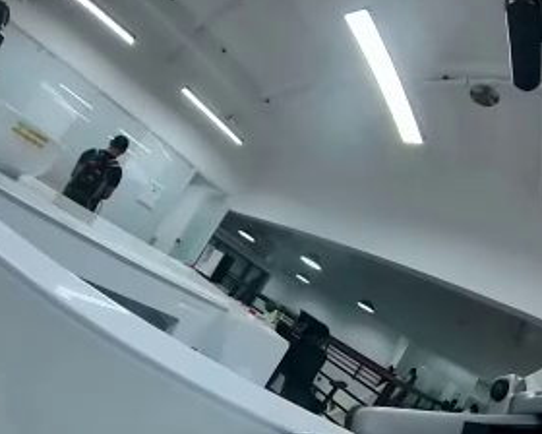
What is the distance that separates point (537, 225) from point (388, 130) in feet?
7.067

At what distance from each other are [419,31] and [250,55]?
8.360 ft

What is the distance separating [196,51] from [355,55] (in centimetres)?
257.5

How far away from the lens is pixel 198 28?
170.08 inches

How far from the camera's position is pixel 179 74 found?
5.249m

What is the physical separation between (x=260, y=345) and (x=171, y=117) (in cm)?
566.8

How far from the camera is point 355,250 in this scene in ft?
12.477

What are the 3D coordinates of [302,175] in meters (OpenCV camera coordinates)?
(0.547, -0.734, 5.182)

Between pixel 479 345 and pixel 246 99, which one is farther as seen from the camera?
pixel 246 99

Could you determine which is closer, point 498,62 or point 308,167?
point 498,62

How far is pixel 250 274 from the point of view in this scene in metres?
5.648

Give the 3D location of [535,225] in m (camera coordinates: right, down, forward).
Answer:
(2.765, -0.068, 2.443)

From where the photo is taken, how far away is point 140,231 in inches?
204.56

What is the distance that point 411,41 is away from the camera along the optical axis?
2.552m

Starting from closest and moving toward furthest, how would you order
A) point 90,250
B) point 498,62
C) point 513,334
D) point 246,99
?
point 90,250, point 498,62, point 513,334, point 246,99

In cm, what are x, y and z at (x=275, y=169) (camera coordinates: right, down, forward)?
(8.8, -92.0, 578.0)

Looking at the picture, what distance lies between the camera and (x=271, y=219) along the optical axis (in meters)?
5.114

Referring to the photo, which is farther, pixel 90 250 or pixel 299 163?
pixel 299 163

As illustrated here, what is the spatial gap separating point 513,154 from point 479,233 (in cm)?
94.4

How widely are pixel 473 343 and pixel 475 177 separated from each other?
8.612 feet

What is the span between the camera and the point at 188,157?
5562 millimetres

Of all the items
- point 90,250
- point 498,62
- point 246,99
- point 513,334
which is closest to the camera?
point 90,250

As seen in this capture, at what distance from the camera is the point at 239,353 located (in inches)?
11.64
